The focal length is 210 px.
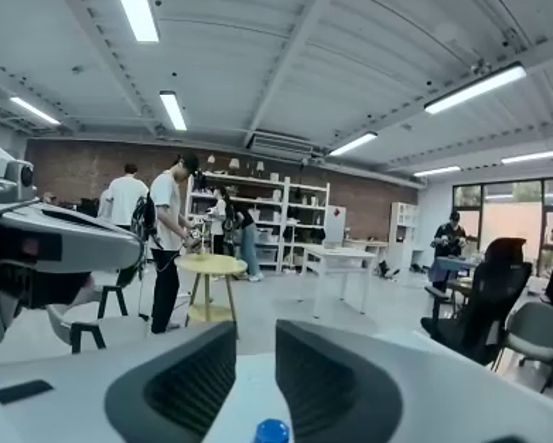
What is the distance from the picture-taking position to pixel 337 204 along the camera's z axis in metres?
5.075

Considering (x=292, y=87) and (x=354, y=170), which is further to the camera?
(x=354, y=170)

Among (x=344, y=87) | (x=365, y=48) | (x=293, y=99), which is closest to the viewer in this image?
(x=365, y=48)

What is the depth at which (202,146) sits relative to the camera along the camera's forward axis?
427.3 cm

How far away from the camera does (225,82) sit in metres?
2.484

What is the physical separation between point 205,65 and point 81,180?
385.5 cm

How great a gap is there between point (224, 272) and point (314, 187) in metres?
3.587

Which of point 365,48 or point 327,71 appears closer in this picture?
point 365,48

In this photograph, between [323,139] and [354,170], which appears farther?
[354,170]

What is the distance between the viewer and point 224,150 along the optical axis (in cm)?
443.0

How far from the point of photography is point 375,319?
2.518 metres

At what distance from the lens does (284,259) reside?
14.963ft

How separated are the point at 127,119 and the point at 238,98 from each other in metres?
2.275

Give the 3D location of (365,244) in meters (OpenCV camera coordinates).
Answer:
(2.221, 0.565, 5.173)

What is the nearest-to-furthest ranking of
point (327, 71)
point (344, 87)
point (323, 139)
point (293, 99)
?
point (327, 71), point (344, 87), point (293, 99), point (323, 139)

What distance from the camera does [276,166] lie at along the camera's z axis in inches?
184.81

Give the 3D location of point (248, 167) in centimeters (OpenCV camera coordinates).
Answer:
(-59.1, -114.2, 441.0)

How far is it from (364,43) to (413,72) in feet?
2.474

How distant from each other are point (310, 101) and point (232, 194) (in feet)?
7.483

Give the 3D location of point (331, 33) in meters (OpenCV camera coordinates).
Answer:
(0.555, -1.741, 1.586)

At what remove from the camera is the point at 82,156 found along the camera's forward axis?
3541mm

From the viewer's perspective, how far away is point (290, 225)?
14.811 ft

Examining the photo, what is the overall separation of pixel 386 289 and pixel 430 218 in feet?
9.726
